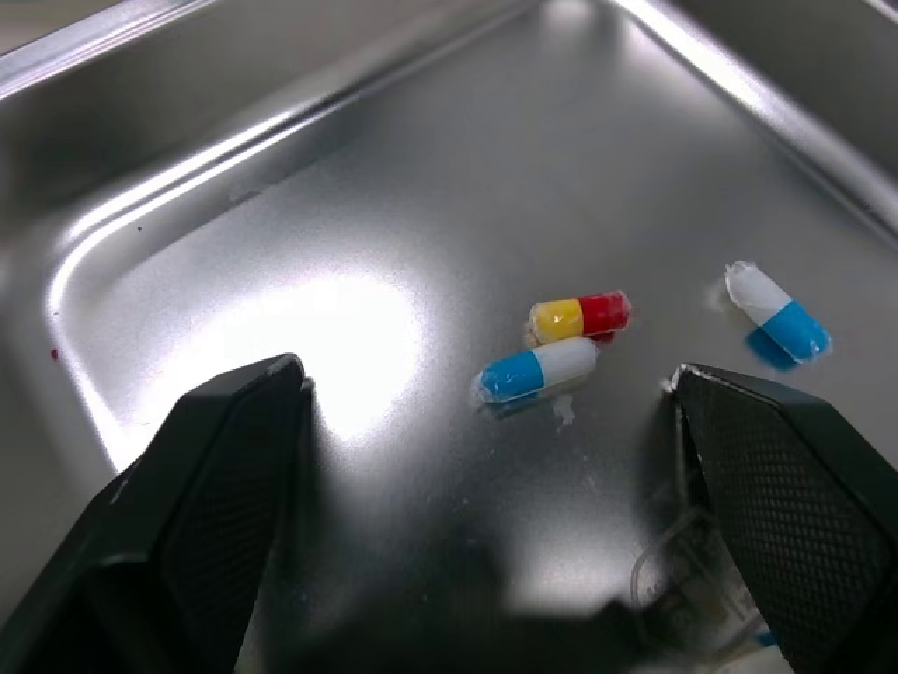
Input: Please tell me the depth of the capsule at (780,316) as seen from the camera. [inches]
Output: 4.1 in
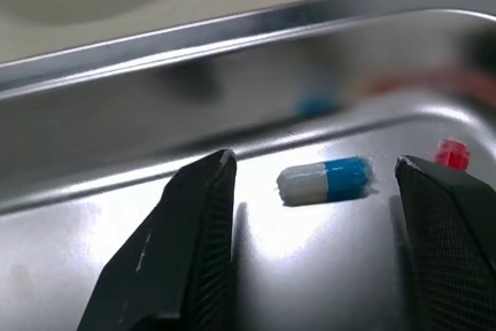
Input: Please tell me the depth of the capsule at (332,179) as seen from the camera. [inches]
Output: 4.3 in
